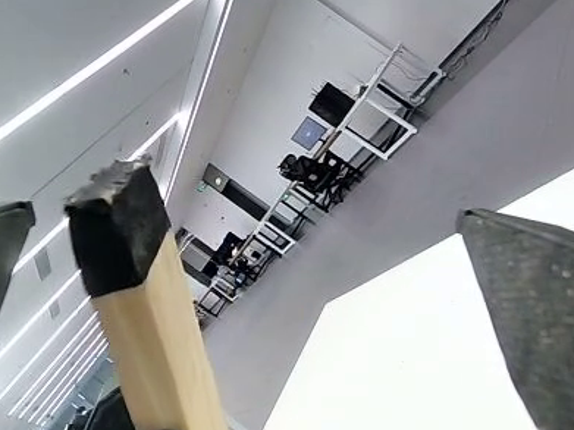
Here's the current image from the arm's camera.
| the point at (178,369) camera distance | 13 centimetres. |
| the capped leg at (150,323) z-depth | 11 centimetres. |
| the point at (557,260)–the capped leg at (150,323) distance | 9 centimetres. |
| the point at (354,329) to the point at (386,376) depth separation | 18 centimetres. |
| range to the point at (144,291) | 11 centimetres. |
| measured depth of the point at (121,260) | 11 centimetres. |
